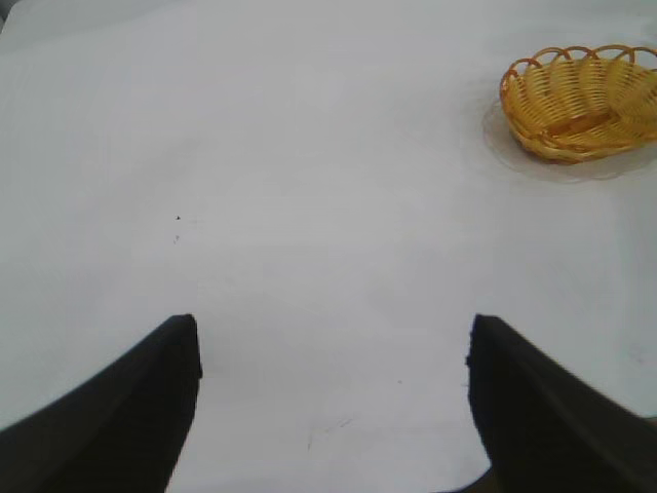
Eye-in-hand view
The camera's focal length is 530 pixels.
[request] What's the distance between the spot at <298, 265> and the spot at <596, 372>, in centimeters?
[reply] 21.7 cm or so.
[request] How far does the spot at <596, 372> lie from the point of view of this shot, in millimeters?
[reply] The camera is 354 mm from the spot at <596, 372>.
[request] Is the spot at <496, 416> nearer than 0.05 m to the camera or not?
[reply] No.
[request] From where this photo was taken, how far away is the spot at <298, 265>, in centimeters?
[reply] I'd estimate 39.8 cm.
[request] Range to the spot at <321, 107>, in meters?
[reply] About 0.499 m.
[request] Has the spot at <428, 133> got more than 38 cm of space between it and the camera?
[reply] Yes.
